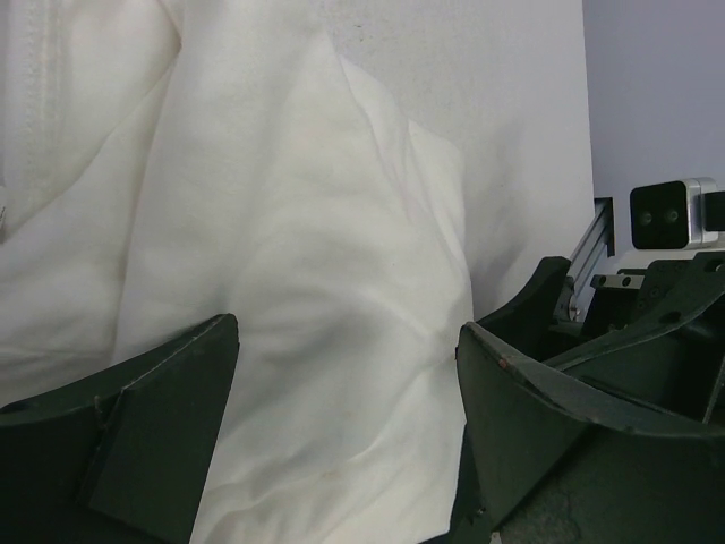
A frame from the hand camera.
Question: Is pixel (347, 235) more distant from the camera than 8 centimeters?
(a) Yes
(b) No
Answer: a

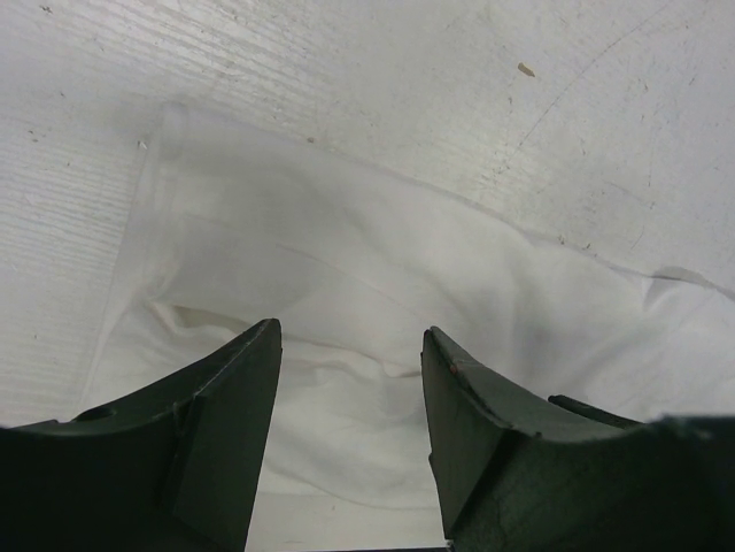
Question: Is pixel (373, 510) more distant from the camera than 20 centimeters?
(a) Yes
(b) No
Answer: a

